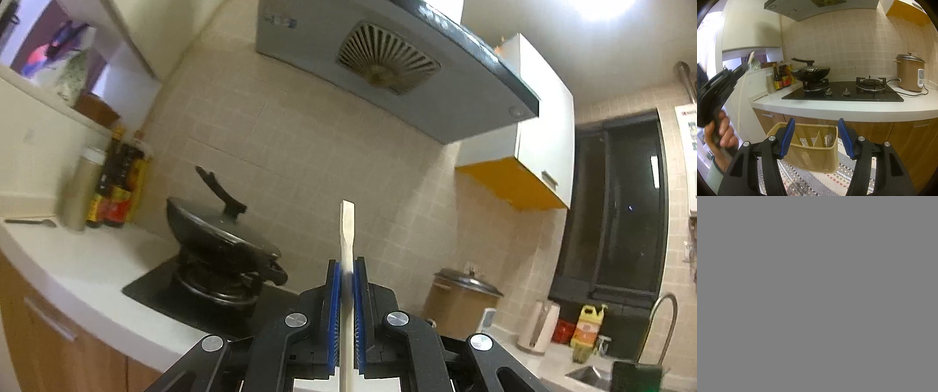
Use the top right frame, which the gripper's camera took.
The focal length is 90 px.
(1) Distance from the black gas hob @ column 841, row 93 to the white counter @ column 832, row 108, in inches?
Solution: 6.2
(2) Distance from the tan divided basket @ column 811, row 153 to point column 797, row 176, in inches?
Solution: 5.5
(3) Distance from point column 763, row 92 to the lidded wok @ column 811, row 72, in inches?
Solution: 21.2
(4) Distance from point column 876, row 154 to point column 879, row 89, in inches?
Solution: 20.9
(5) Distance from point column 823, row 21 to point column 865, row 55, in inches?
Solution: 21.5
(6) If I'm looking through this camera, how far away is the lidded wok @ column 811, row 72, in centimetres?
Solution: 54.8
